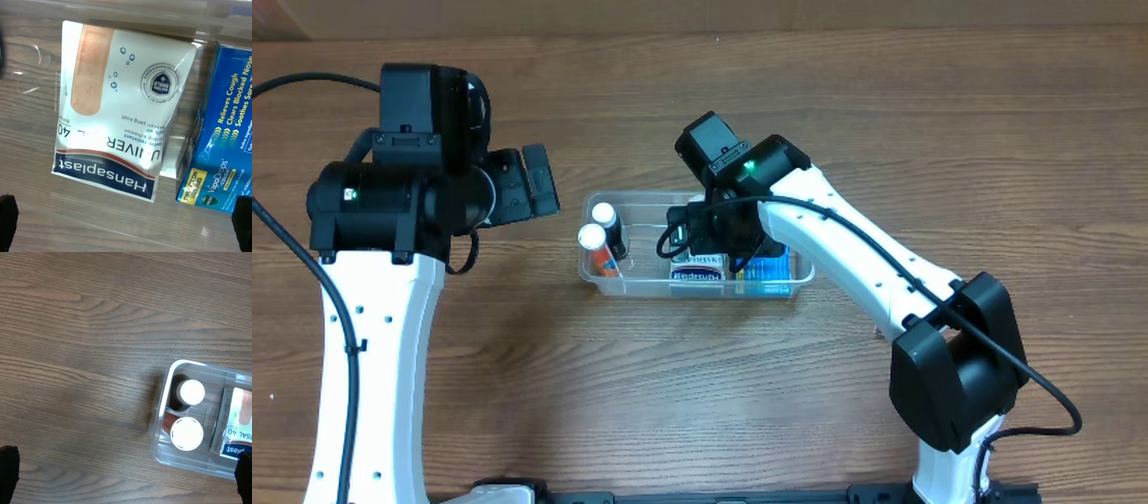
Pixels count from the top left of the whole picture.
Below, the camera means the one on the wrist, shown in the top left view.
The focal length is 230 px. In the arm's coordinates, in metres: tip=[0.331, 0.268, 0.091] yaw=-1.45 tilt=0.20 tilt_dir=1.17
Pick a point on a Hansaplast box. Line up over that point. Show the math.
Hansaplast box: at (118, 105)
Where the gripper would land: (136, 153)
Gap right in the picture ≈ -0.013 m
Gap up in the picture ≈ 0.030 m
Picture right, in the arm's axes = (cos(yaw), sin(yaw)) = (cos(-1.45), sin(-1.45)) = (0.121, -0.993)
Picture up, in the arm's axes = (-sin(yaw), cos(yaw)) = (0.993, 0.121)
Move = gap right × picture right + gap up × picture up = -0.013 × (0.121, -0.993) + 0.030 × (0.993, 0.121) = (0.028, 0.017) m
New position = tip + move = (0.331, 0.268) + (0.028, 0.017) = (0.359, 0.285) m
Distance to move = √(0.028² + 0.017²) = 0.033 m
Lined up already (within 0.02 m)? 0.033 ≥ 0.02, so no
